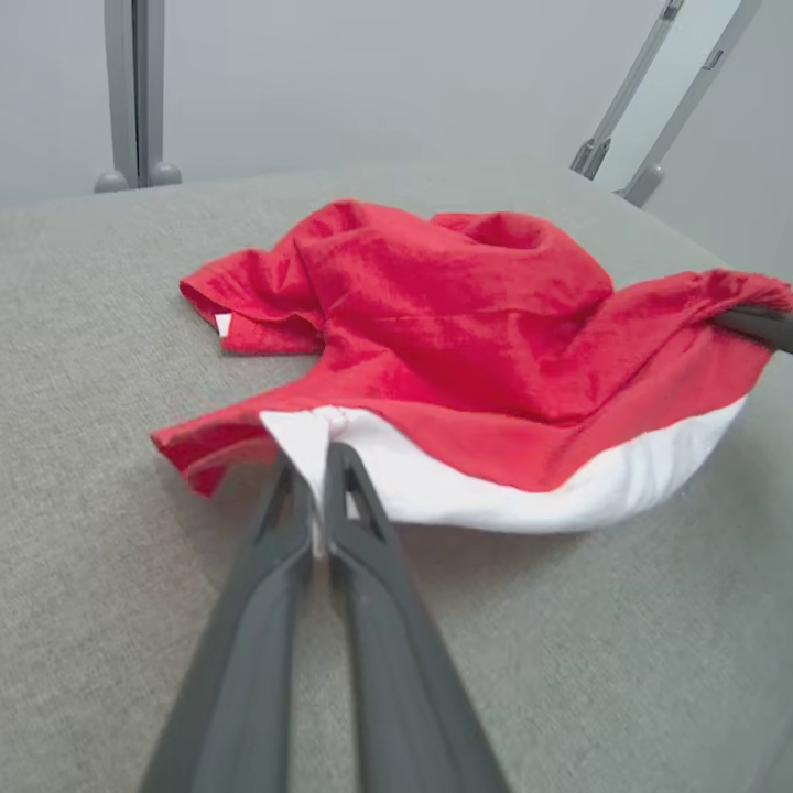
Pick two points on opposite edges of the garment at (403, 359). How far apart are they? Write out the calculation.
Real size ≈ 24.2 cm
Edge pixels: (219, 334), (740, 405)
Apparent size = √((740 − 219)² + (405 − 334)²) = 526 px
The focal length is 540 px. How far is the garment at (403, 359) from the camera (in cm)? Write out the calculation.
Depth = focal length × real size ÷ apparent size = 540 × 24.2 ÷ 526 = 24.8 cm
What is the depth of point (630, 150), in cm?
110.5
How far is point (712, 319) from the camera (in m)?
0.25
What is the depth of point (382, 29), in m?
0.72
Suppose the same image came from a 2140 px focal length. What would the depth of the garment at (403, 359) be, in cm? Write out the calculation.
Depth = focal length × real size ÷ apparent size = 2140 × 24.2 ÷ 526 = 98.5 cm
